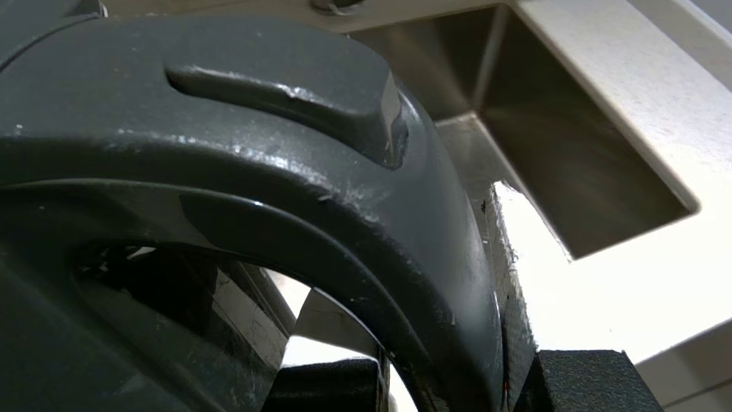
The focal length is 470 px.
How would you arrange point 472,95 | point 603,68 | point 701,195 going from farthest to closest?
point 472,95 → point 603,68 → point 701,195

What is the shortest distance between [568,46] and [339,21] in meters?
0.309

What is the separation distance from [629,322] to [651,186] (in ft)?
0.636

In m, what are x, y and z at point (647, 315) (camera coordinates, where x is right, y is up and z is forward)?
(0.247, -0.096, 0.387)

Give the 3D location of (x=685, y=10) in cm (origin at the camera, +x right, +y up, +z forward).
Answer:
(41.6, 25.5, 58.5)

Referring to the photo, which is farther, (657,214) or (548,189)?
(548,189)

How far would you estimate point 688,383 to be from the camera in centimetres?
53.7

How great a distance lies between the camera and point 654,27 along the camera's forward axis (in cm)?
63.3

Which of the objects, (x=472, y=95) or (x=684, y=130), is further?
(x=472, y=95)

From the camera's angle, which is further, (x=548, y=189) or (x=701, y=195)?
(x=548, y=189)

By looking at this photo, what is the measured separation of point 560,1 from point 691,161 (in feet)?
1.039

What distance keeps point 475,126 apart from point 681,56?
1.055 feet

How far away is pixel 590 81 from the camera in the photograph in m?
0.571

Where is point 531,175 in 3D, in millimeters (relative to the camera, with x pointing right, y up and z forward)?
(258, 47, 709)

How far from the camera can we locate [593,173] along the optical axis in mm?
583

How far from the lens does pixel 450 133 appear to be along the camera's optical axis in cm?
81.6

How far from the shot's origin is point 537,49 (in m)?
0.627

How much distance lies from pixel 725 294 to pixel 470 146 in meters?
0.454

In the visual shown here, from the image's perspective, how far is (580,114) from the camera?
578mm

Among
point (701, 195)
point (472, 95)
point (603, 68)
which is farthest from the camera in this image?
point (472, 95)

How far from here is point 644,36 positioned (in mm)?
628

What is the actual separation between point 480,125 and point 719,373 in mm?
503

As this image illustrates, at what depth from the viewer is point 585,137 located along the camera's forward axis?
1.898 feet
